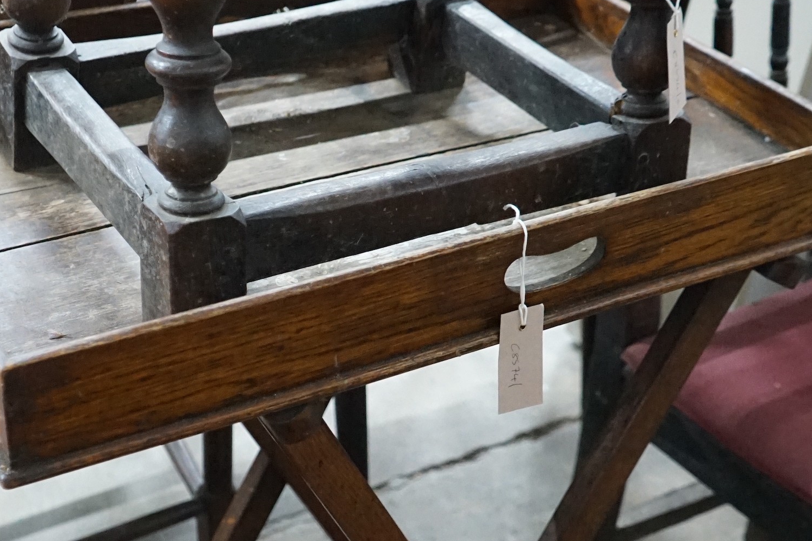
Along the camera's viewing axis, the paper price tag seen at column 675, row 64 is 1.34 meters out.
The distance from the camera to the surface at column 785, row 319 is 1.91 meters.
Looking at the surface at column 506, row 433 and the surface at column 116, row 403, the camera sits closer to the surface at column 116, row 403.
